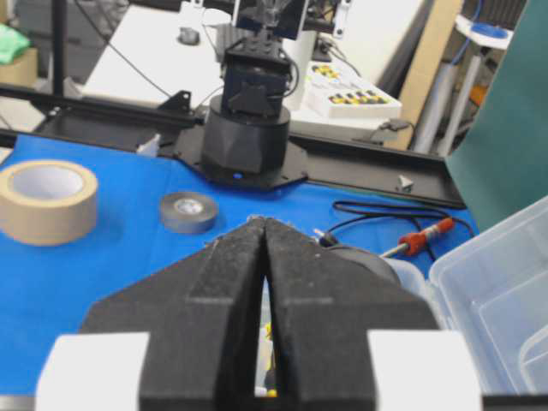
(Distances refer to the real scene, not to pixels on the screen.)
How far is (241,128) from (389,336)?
0.705 meters

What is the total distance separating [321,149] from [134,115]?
1.092 ft

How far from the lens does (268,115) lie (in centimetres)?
77.0

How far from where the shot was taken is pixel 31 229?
2.033 ft

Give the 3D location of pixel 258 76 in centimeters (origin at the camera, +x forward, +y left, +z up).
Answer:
(72.9, 1.6, 17.9)

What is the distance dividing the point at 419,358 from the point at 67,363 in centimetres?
5.1

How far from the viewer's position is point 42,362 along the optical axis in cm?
7.7

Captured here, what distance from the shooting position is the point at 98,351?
8.3 cm

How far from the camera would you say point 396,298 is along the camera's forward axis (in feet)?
0.309

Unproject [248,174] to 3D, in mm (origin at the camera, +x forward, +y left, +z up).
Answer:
(808, 32, 57)

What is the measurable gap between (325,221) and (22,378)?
2.230 feet

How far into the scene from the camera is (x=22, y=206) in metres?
0.604

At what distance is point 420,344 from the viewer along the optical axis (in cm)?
8.1

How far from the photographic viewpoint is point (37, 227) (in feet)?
2.031

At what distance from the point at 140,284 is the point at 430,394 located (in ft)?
0.172

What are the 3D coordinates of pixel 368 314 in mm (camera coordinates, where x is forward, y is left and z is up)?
(85, -15, -15)

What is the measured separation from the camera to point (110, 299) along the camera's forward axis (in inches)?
3.65
